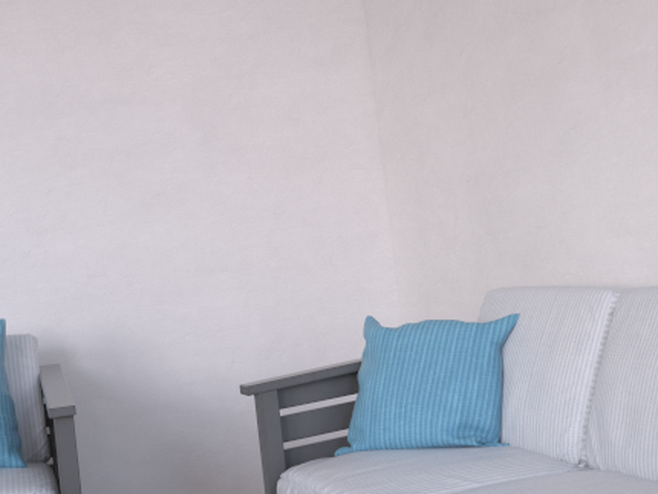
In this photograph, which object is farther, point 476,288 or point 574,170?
point 476,288

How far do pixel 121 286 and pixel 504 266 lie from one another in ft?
4.19

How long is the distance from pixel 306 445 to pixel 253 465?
3.44ft

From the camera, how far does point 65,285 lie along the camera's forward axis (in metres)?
4.34

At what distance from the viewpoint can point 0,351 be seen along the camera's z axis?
12.7 feet

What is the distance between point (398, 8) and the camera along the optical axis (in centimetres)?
440

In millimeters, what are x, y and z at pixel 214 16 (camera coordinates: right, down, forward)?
(-383, -777, 4520)

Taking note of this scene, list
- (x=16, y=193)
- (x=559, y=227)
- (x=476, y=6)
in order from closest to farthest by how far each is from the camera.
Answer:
1. (x=559, y=227)
2. (x=476, y=6)
3. (x=16, y=193)

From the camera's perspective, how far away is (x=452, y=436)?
3240 millimetres

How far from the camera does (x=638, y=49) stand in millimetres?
3106

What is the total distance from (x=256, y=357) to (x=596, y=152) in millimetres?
1605

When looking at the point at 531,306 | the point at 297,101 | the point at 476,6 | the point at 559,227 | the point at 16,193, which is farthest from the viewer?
the point at 297,101

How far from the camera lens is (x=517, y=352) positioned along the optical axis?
3276mm

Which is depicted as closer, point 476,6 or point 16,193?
point 476,6

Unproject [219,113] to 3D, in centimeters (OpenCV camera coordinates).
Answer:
(-37, -45, 451)

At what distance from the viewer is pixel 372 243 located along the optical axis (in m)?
4.67

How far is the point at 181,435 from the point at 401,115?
1.27 meters

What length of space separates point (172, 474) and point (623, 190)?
6.25 feet

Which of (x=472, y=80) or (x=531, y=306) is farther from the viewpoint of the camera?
(x=472, y=80)

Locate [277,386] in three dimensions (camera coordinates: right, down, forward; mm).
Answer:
(-130, 351, 3453)

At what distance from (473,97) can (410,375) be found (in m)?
0.99

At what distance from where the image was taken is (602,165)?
3.32 meters

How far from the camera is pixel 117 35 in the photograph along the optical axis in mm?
4412
